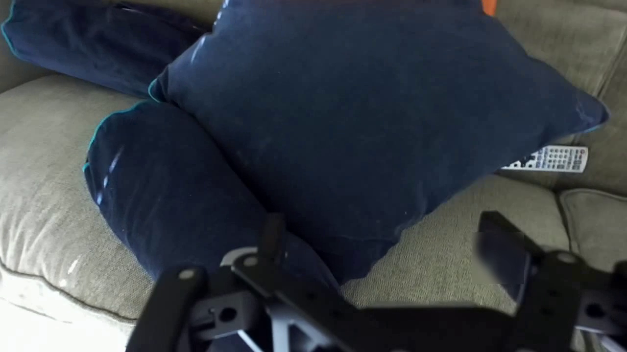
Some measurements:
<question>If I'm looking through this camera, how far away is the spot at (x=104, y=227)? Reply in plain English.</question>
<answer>54.9 cm or so.</answer>
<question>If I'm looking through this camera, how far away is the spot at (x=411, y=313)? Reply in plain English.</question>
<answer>9.4 cm or so.</answer>
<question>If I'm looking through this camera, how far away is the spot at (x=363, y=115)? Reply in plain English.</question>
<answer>38.6 cm or so.</answer>
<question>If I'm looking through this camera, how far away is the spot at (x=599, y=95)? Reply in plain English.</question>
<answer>63.7 cm or so.</answer>
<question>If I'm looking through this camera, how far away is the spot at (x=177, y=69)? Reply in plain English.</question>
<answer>46.7 cm or so.</answer>
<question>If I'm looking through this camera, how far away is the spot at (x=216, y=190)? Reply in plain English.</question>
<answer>41.5 cm or so.</answer>
